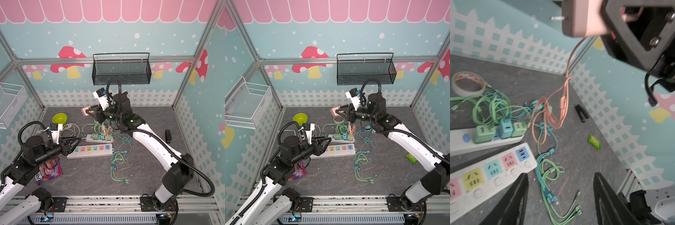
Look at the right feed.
Do you know how far the fingertips are from the teal plug at (506, 129)? Answer: Roughly 10.9 in.
Tell me the along-axis distance from the gripper's tips to the short white power strip at (459, 140). Answer: Roughly 6.7 in.
How much lateral travel brings the tool tip in line with the short white power strip at (459, 140)? Answer: 9.3 in left.
